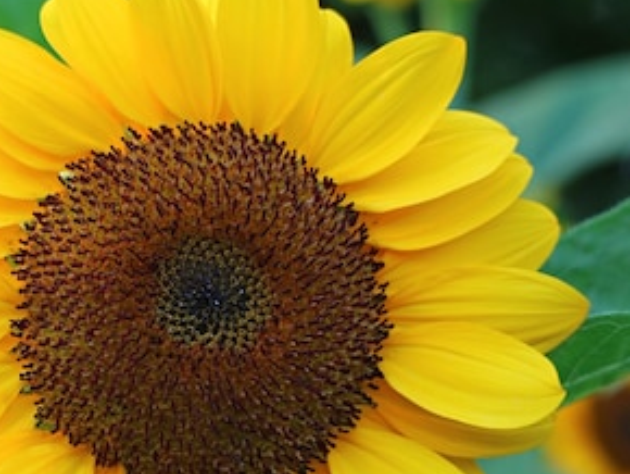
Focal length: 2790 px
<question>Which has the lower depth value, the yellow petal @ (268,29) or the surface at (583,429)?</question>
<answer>yellow petal @ (268,29)</answer>
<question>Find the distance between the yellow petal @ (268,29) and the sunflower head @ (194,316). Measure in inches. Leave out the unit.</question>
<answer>2.3</answer>
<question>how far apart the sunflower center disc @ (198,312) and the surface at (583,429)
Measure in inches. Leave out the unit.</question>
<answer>25.1</answer>
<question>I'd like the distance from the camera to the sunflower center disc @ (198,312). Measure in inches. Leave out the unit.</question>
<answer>21.3</answer>
